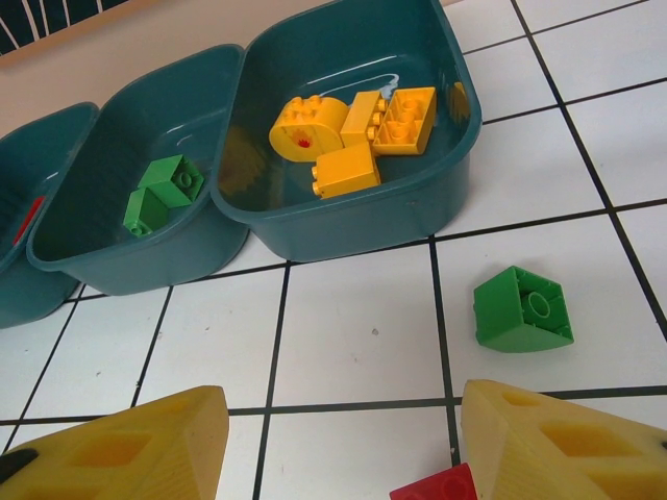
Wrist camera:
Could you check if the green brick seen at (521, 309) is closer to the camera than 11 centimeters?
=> no
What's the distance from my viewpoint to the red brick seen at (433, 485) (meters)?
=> ~0.148 meters
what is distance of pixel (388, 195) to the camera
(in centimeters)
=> ~20.8 centimeters
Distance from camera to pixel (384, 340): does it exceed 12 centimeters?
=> yes
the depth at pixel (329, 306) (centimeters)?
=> ~25.6 centimeters
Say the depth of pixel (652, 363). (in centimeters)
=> ~18.0 centimeters
